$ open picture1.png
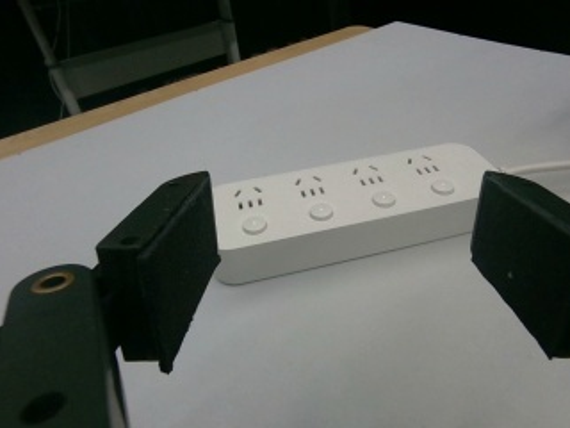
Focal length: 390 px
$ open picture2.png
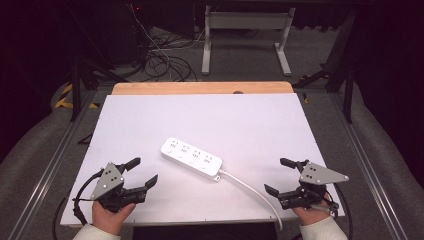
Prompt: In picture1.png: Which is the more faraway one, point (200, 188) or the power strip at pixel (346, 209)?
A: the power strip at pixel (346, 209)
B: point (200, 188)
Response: A

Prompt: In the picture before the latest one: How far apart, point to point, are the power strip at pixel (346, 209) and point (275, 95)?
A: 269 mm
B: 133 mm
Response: A

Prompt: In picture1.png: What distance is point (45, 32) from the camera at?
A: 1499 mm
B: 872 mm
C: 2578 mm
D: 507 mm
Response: A

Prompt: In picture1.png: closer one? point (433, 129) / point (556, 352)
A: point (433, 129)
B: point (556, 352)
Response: B

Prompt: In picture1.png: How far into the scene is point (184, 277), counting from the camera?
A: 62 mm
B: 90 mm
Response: B

